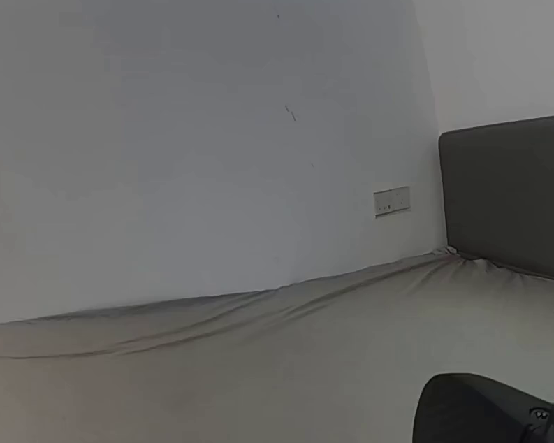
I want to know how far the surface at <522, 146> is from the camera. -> 1.174 m
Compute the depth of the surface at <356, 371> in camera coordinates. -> 0.863 m
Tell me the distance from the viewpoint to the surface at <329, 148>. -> 1.520 m
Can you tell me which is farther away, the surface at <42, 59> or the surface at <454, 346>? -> the surface at <42, 59>
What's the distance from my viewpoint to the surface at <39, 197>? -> 1.246 m
